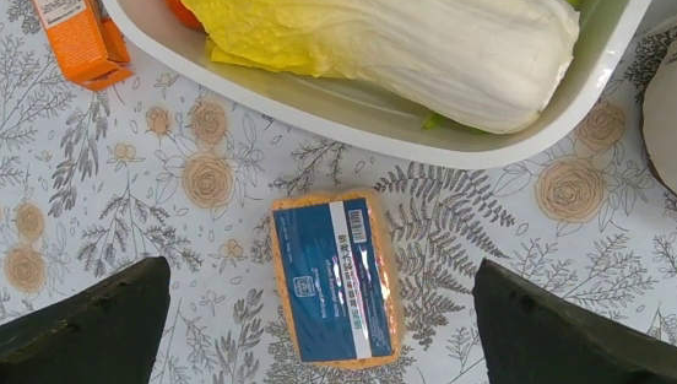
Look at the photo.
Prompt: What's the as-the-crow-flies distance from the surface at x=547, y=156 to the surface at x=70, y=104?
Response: 335 millimeters.

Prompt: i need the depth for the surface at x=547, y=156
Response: 321 millimeters.

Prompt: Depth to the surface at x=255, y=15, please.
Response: 257 millimeters.

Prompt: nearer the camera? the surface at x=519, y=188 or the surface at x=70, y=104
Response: The surface at x=519, y=188.

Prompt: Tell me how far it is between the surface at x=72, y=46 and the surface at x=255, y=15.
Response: 164 millimeters.

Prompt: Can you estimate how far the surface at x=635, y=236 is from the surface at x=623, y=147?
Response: 53 millimeters.

